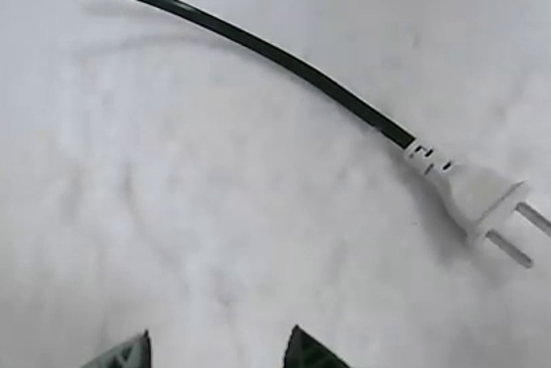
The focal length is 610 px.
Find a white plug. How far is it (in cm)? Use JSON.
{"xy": [480, 197], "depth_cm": 18.9}
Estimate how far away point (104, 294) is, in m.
0.207
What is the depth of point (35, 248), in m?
0.216
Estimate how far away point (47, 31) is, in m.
0.245
